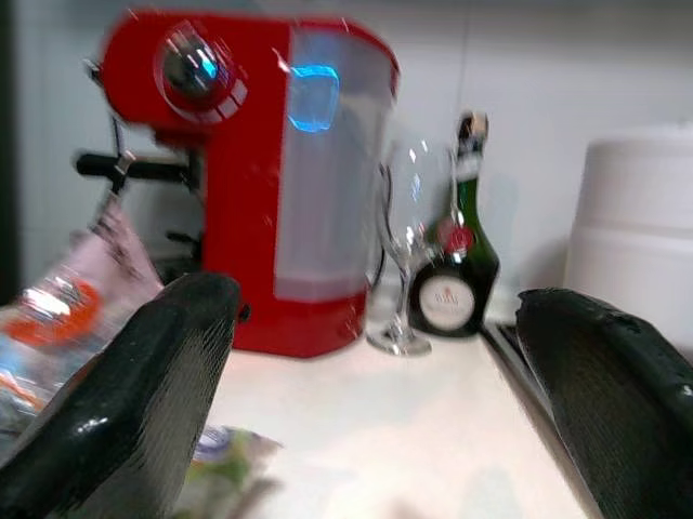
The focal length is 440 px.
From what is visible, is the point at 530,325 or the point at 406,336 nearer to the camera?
the point at 530,325

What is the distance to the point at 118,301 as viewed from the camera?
0.179 meters

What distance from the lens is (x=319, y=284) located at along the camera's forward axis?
373 millimetres

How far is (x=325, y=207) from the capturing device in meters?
0.366

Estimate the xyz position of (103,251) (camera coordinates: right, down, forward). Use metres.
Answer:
(-0.102, -0.002, 0.182)

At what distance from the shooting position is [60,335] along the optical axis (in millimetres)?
160

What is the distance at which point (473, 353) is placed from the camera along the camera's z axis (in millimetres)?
414

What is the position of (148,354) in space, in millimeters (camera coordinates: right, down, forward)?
(-29, 14, 63)

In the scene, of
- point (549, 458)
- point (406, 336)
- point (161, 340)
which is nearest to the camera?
point (161, 340)

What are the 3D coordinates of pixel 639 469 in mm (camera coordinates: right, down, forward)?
(45, 33, 66)

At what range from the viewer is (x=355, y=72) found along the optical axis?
35.6 cm

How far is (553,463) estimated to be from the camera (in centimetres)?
24.3

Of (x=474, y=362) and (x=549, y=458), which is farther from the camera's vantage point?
(x=474, y=362)

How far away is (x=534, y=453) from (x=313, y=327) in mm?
193

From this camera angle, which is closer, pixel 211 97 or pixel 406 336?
pixel 211 97

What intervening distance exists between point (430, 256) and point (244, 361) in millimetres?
203

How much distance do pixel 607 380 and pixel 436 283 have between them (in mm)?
381

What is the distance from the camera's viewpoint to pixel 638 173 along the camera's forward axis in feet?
1.082

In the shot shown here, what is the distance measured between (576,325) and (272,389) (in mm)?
276

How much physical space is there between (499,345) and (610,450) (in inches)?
14.49

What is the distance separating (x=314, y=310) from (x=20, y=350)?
239mm

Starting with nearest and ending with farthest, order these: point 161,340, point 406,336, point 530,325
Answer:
1. point 161,340
2. point 530,325
3. point 406,336

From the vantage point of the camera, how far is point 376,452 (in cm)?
24.6
